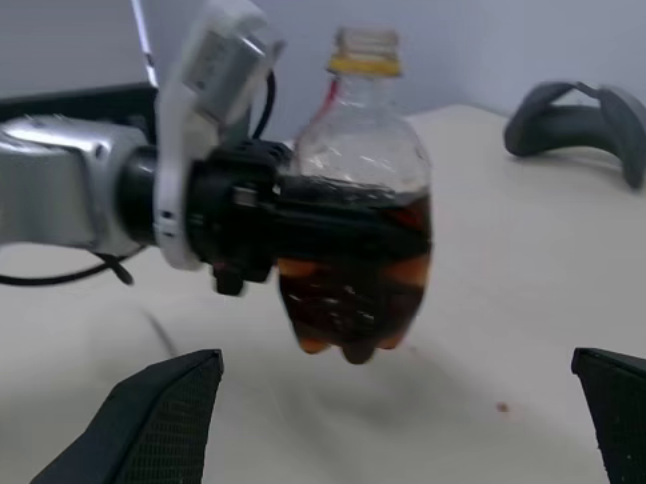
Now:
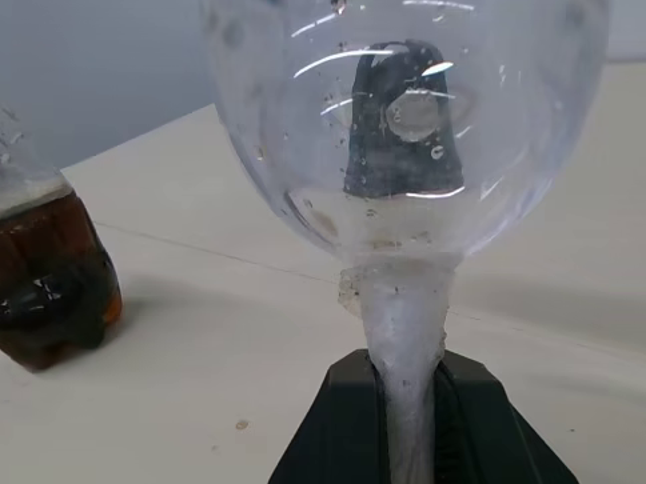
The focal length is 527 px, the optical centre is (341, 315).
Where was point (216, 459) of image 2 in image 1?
hidden
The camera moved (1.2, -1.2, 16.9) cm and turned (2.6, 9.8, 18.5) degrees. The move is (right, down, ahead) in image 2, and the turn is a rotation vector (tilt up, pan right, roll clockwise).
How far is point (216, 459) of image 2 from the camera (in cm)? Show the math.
In image 1: hidden, so can't triangulate
Estimated depth ≈ 18.0 cm
